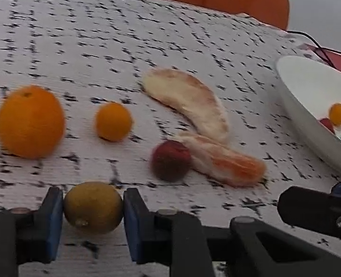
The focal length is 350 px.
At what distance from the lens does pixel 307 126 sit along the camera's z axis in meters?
0.285

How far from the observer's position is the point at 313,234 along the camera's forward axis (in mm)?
221

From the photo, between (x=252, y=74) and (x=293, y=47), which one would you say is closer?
(x=252, y=74)

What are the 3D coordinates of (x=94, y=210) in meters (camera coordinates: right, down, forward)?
(-0.028, 0.027, 0.130)

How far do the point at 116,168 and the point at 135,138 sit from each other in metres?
0.035

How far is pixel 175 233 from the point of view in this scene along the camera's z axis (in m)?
0.094

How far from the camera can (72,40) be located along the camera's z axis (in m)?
0.316

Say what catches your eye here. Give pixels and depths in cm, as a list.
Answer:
- small round fruit (92,207): 13.0 cm
- dark fruit (170,159): 21.3 cm
- big orange (30,121): 17.9 cm
- bowl (312,85): 38.7 cm
- small orange (114,120): 22.2 cm

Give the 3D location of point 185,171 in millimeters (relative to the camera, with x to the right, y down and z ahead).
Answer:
(10, 20, 221)

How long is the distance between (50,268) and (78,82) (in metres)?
0.159

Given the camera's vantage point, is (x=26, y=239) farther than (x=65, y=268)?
No

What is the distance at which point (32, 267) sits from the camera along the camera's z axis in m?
0.143

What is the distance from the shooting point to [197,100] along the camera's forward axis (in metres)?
0.281

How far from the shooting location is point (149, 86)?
0.952 ft

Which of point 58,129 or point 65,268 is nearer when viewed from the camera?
point 65,268

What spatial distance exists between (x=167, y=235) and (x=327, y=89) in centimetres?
36.1

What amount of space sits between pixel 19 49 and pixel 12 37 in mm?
24

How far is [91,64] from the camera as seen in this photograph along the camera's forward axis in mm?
289
